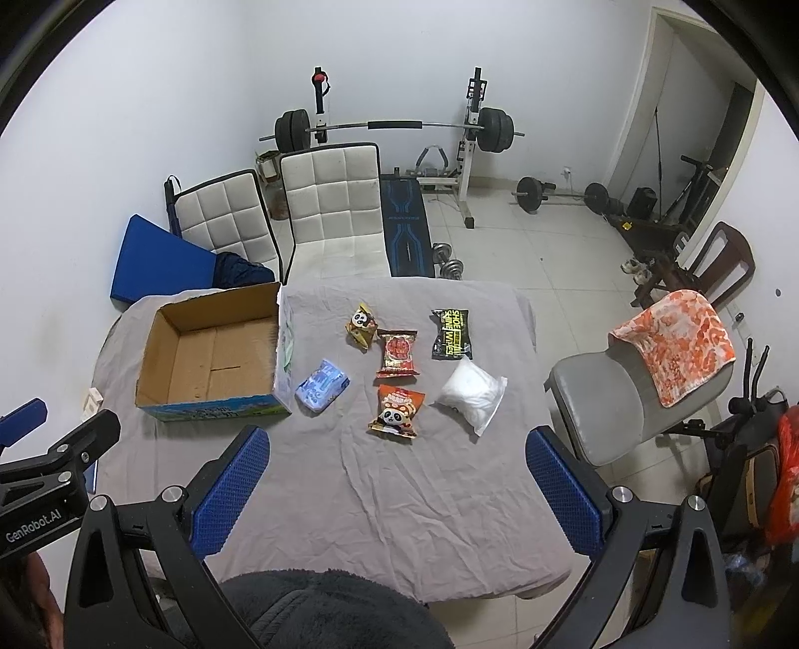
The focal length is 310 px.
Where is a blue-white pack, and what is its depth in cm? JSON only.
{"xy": [322, 385], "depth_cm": 56.0}
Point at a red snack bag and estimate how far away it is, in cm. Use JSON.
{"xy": [396, 354], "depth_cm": 61.0}
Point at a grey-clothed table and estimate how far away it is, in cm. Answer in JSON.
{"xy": [379, 489], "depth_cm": 48.7}
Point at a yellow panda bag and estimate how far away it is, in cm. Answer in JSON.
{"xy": [361, 323], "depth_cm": 62.2}
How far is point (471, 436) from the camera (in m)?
0.540
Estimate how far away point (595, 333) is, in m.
1.551
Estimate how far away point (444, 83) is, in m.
1.553
